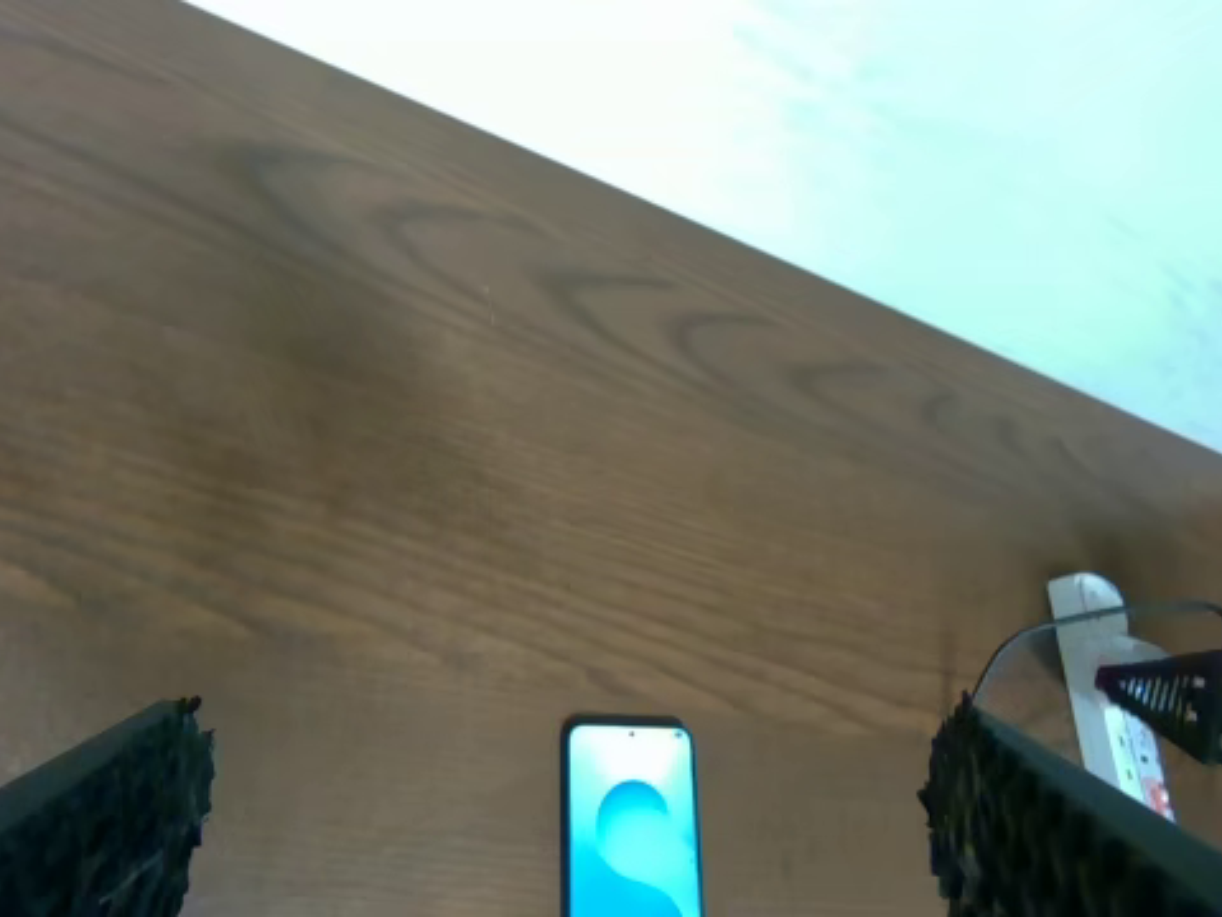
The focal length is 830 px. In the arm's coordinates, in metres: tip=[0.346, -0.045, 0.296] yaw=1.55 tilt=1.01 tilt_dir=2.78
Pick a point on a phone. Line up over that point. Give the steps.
Phone: pixel (630, 824)
Where the gripper would land: (220, 832)
Offset right in the picture ≈ 0.189 m
Offset up in the picture ≈ 0.010 m
Picture right, in the arm's axes = (cos(yaw), sin(yaw)) = (cos(1.55), sin(1.55)) = (0.021, 1.000)
Picture up, in the arm's axes = (-sin(yaw), cos(yaw)) = (-1.000, 0.021)
Move = offset right · picture right + offset up · picture up = 0.189 · (0.021, 1.000) + 0.010 · (-1.000, 0.021) = (-0.006, 0.189) m
New position = tip + move = (0.346, -0.045) + (-0.006, 0.189) = (0.340, 0.144) m
Length of the move = √((-0.006)² + 0.189²) = 0.189 m
Lined up to begin with (within 0.02 m)? 0.189 ≥ 0.02, so no
